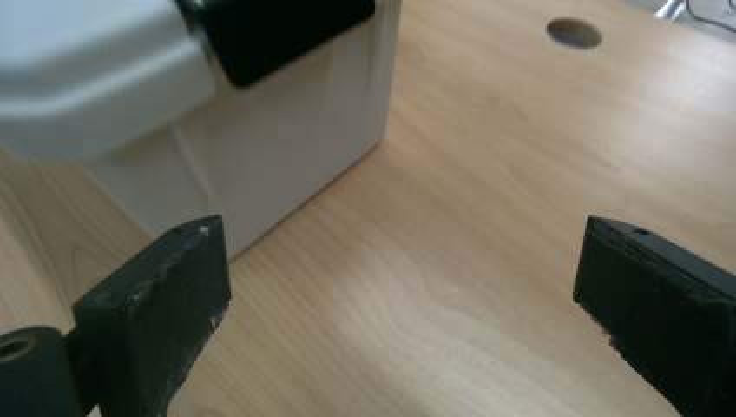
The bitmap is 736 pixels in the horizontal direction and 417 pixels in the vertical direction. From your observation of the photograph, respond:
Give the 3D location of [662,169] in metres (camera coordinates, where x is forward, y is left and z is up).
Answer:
(0.261, -0.205, 0.027)

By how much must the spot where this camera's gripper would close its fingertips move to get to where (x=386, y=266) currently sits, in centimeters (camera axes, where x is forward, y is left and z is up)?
(10.5, -0.2, -2.7)

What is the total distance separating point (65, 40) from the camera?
0.318 feet

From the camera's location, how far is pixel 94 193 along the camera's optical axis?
0.243 meters

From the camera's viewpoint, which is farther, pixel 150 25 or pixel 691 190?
pixel 691 190

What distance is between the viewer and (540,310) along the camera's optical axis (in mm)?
205

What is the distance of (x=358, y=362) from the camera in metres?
0.189

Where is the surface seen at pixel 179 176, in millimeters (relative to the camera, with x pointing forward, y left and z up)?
(148, 74, 12)

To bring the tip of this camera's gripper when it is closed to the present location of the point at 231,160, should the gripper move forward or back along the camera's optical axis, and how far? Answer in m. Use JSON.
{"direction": "forward", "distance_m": 0.053}

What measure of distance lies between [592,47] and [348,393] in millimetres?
352

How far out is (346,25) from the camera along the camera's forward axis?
140 mm

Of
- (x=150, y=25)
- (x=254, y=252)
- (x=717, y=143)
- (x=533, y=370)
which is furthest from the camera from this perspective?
(x=717, y=143)

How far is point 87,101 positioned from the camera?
0.103m

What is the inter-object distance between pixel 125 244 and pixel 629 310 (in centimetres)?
24.6

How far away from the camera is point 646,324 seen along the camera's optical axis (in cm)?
7.1

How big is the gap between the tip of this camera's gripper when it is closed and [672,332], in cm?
6.6

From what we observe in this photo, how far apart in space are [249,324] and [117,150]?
0.372 feet

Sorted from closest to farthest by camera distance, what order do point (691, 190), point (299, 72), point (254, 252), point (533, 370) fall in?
1. point (299, 72)
2. point (533, 370)
3. point (254, 252)
4. point (691, 190)

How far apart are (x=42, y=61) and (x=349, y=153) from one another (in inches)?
6.38

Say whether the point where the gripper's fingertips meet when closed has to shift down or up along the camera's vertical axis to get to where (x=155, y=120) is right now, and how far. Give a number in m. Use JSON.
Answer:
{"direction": "up", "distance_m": 0.034}

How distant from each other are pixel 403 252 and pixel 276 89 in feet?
0.381

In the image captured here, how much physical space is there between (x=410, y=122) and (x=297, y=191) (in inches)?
4.28

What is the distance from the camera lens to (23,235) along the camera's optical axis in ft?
0.743

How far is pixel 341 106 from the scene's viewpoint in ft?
0.662

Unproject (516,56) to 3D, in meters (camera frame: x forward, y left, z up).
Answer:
(0.327, -0.130, 0.132)

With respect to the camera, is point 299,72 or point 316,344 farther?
point 316,344

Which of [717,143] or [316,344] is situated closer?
[316,344]
